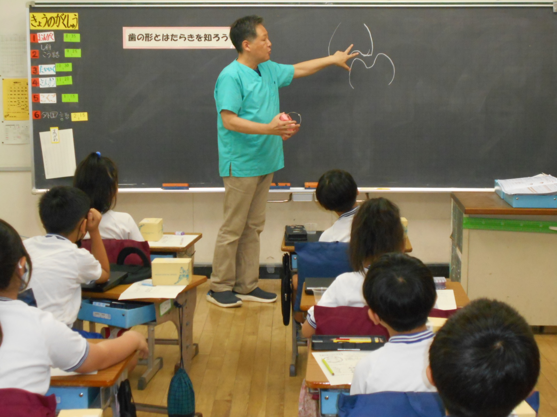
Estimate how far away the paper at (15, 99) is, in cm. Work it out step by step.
Edges: (15, 78), (16, 120)
Actual size ~ 27.9 cm
Apparent size = sqrt((16 - 15)**2 + (120 - 78)**2) = 42 px
Focal length ~ 1060 px
Depth = focal length * actual size / apparent size = 1060 * 27.9 / 42 = 704.1 cm
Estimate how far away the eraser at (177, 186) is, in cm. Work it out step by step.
Edges: (161, 186), (189, 186)
Actual size ~ 17.3 cm
Apparent size = 189 - 161 = 28 px
Depth = focal length * actual size / apparent size = 1060 * 17.3 / 28 = 654.9 cm
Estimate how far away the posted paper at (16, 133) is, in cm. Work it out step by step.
Edges: (3, 132), (29, 132)
Actual size ~ 17.6 cm
Apparent size = 29 - 3 = 26 px
Depth = focal length * actual size / apparent size = 1060 * 17.6 / 26 = 717.5 cm
